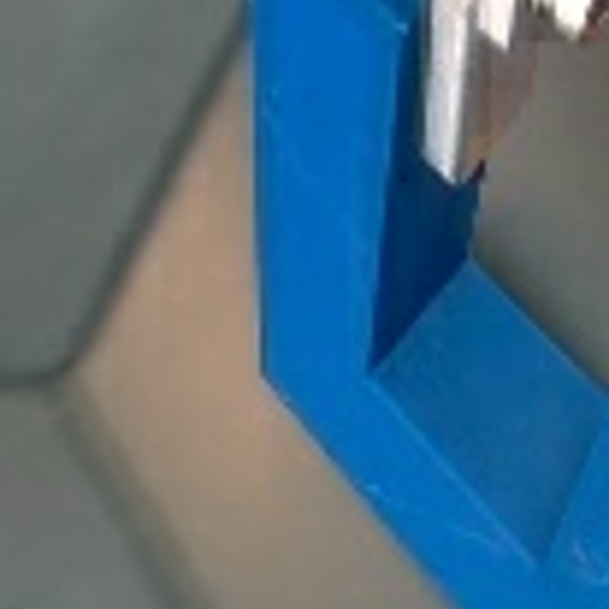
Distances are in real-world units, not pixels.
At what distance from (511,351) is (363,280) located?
34 mm

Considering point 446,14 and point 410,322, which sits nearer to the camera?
point 446,14

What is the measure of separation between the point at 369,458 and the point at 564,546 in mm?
47

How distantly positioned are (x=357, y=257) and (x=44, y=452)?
0.462m

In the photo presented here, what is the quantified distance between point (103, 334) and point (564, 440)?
0.444 meters

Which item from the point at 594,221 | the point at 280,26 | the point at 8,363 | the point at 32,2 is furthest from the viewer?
the point at 8,363

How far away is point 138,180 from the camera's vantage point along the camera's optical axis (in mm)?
547

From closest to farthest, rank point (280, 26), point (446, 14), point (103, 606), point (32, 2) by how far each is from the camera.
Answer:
1. point (446, 14)
2. point (280, 26)
3. point (32, 2)
4. point (103, 606)

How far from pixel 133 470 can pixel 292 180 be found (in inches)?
16.75

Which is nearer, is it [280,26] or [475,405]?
[280,26]

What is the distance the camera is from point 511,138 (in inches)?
17.32

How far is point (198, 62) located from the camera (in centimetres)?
52.3

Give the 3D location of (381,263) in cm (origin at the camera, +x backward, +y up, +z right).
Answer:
(-15.9, 0.5, 1.3)

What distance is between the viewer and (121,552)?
560mm

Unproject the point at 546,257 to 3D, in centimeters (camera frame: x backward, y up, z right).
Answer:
(-43.2, 1.7, 11.4)

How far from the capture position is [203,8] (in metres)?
0.512

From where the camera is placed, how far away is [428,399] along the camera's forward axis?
0.175m

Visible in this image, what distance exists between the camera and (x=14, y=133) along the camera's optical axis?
529 mm

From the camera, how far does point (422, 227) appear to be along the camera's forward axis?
0.529 feet

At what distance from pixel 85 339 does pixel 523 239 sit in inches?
11.27

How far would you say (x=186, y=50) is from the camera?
520 millimetres

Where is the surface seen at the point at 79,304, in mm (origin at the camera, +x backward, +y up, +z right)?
(-575, 1, -138)
